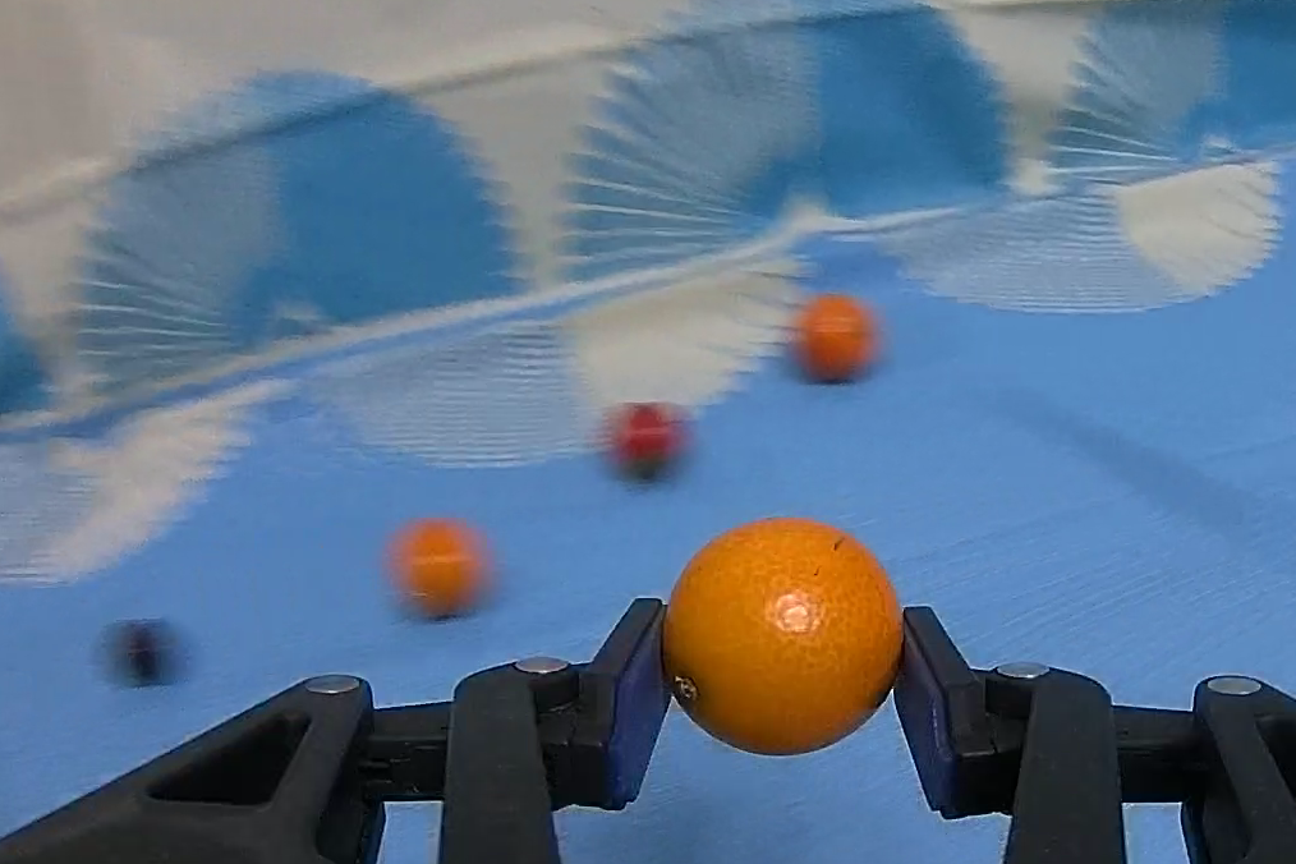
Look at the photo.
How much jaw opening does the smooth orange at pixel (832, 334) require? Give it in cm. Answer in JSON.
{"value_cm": 3.7}
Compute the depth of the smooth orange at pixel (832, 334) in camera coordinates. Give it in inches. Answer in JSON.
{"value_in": 16.6}
